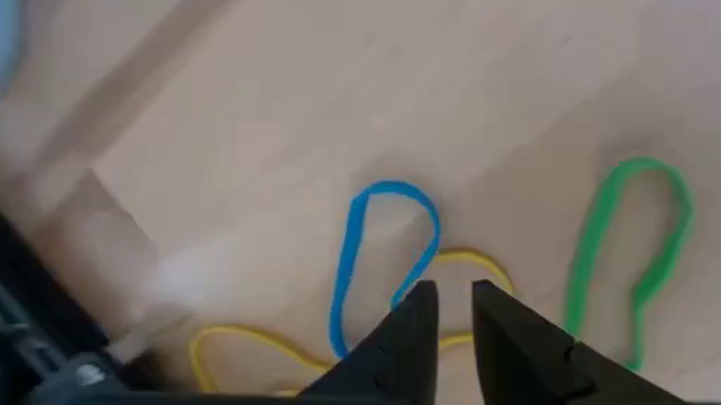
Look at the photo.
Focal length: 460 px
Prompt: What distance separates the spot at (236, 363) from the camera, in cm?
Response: around 19.5 centimetres

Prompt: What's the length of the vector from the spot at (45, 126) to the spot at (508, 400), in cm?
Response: around 20.4 centimetres

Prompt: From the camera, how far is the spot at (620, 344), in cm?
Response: around 14.3 centimetres

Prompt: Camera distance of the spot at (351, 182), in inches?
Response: around 6.3 inches

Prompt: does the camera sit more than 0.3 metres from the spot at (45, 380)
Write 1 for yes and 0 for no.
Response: 0

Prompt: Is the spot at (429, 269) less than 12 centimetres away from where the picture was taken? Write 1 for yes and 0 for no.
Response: 0

